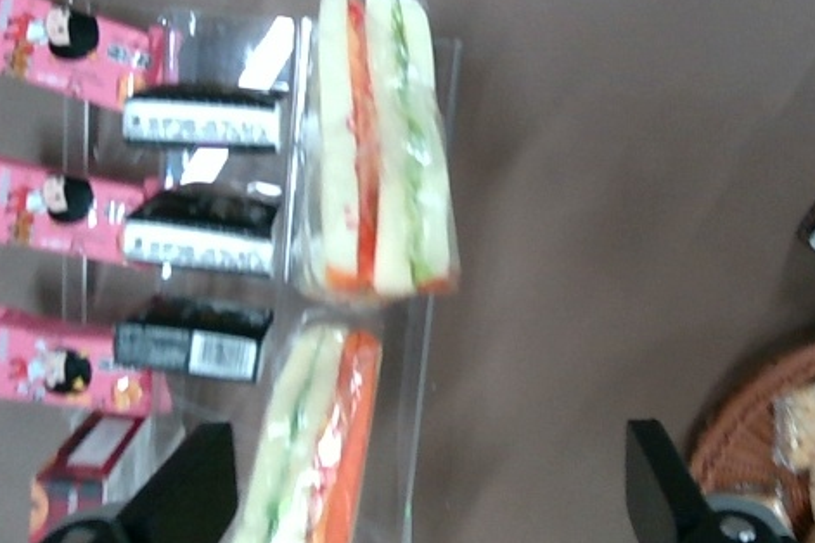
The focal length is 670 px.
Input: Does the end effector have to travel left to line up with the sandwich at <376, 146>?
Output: Yes
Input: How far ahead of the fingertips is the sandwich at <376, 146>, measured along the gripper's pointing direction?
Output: 10.2 centimetres
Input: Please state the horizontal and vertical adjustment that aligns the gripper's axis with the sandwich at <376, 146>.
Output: 2.9 centimetres to the left, 6.0 centimetres up
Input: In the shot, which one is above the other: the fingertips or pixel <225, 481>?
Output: The fingertips
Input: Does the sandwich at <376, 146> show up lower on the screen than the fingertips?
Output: No
